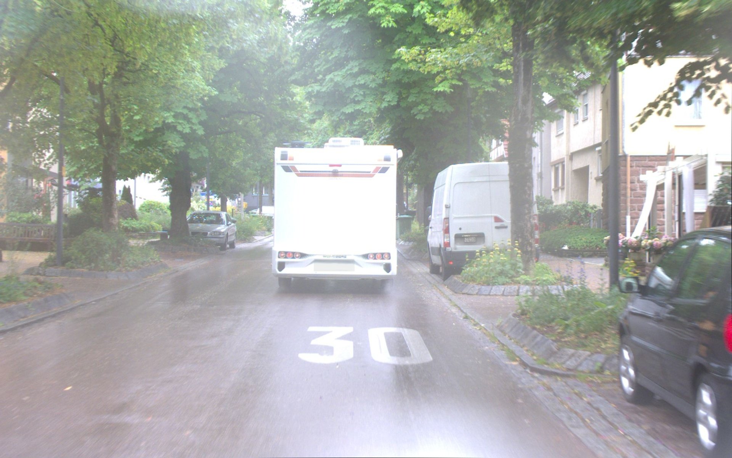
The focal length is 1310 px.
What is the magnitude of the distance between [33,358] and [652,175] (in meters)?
20.9

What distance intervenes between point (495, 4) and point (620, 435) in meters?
6.48

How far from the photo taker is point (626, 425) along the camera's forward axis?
944cm

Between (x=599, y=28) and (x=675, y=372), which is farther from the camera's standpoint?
(x=599, y=28)

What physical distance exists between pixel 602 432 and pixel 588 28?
347cm

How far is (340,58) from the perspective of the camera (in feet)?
124

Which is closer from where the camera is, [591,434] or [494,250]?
[591,434]

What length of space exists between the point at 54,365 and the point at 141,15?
8771mm

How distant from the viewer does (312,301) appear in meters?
22.9

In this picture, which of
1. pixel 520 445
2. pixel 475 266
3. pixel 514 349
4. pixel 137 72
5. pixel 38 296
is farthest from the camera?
pixel 137 72

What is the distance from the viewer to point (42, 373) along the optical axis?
12180 millimetres

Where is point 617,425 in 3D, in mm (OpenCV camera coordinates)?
(1834, 1440, 9429)

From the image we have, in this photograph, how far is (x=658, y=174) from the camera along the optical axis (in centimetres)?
3117

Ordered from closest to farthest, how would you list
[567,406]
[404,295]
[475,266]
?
[567,406]
[404,295]
[475,266]

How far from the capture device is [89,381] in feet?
37.4

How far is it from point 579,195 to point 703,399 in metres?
52.0

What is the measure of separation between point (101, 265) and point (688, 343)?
70.8ft

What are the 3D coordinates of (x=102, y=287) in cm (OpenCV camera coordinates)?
(-482, 116, 2412)

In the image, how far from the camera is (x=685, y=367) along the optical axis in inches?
297

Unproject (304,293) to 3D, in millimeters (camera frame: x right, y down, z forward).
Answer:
(-1052, 1214, 23057)

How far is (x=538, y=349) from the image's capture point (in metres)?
13.8

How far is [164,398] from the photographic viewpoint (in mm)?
10408

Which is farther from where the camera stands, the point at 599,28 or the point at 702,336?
the point at 599,28
